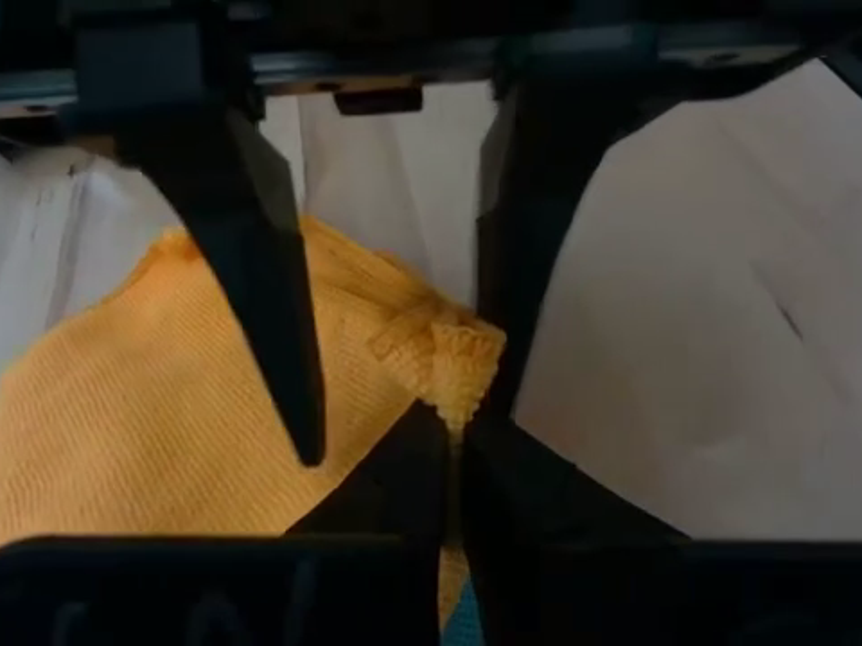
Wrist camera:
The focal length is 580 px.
L/R offset to the orange towel at x=446, y=366 (metres; positive means left) ... 0.003
